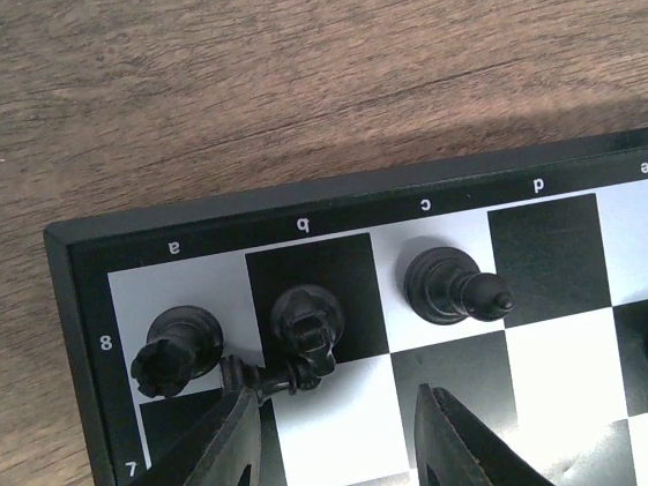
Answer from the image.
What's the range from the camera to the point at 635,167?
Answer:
Depth: 12.1 cm.
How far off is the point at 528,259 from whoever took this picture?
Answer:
Roughly 11.9 cm.
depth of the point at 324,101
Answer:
The point at 324,101 sits about 13.1 cm away.
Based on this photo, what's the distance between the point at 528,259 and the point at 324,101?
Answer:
Best guess: 7.2 cm.
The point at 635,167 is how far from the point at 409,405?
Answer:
They're about 9.0 cm apart.
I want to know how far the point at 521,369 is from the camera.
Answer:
I'd say 11.9 cm.
